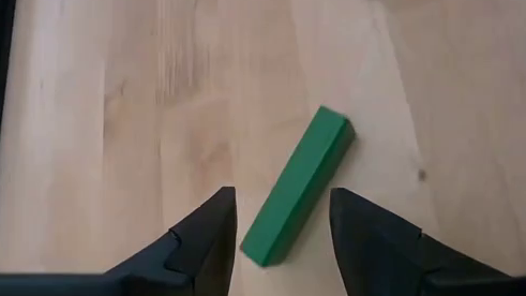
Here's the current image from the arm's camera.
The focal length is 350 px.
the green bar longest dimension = 7.4 cm
